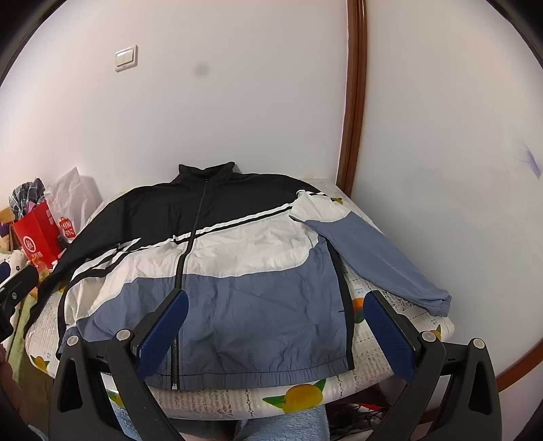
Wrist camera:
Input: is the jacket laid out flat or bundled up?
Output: it's laid out flat with its sleeves spread to the sides.
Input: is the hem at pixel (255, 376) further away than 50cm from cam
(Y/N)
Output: N.
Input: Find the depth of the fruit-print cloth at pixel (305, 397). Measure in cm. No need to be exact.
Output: Approximately 20cm.
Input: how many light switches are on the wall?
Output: there's one light switch on the wall.
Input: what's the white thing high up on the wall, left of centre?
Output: it's a light switch.
